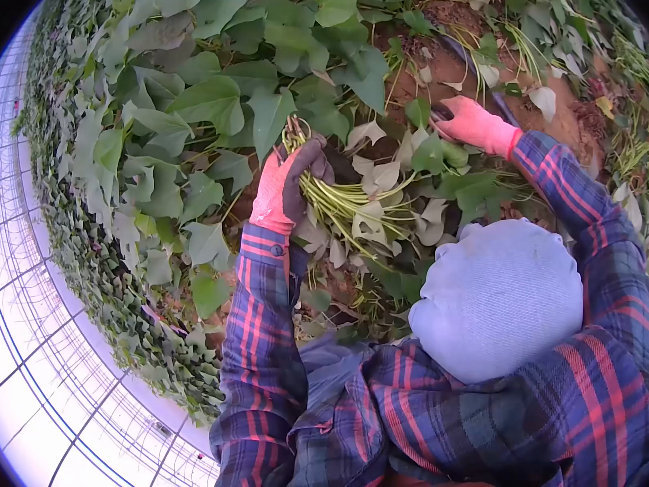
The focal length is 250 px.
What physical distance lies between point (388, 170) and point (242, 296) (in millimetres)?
266

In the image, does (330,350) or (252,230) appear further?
(330,350)

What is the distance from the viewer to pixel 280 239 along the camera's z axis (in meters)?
0.315

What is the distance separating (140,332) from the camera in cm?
99.1

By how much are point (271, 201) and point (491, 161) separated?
0.356 m

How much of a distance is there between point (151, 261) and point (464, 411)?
2.018 ft

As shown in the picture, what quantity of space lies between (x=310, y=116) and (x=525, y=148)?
29.3 centimetres

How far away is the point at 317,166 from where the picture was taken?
0.966ft

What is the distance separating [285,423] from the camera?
0.727 feet

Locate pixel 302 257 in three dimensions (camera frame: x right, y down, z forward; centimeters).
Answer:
(-3.6, 2.3, 40.0)

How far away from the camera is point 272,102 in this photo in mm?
284

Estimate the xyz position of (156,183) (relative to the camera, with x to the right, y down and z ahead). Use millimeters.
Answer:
(-234, -85, 286)

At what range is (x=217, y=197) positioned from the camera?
0.353m

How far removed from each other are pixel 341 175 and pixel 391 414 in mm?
355

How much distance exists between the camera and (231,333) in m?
0.292

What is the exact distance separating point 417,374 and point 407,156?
0.933 feet

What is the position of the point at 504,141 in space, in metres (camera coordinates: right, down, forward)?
(0.240, -0.141, 0.254)

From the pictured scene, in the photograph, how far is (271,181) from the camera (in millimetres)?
284

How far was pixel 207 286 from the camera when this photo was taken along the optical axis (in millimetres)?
439
